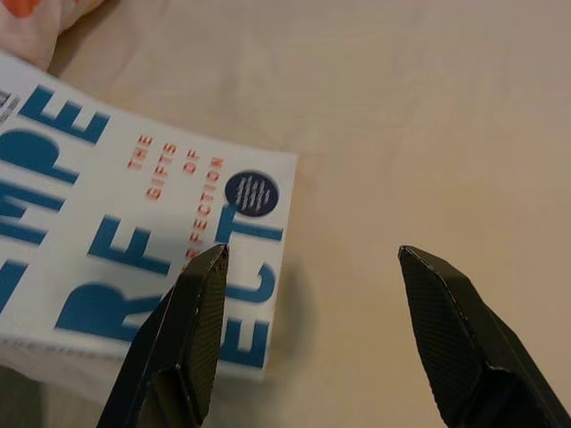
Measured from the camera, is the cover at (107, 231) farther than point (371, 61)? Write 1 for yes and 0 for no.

0

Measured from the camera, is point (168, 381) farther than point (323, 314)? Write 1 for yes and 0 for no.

0

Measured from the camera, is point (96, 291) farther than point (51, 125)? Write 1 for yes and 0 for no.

0

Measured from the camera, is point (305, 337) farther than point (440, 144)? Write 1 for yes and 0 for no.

0

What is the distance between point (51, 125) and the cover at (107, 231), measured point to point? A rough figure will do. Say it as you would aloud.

Seventy-two millimetres.

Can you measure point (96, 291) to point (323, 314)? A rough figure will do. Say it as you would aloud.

One hundred eleven millimetres.

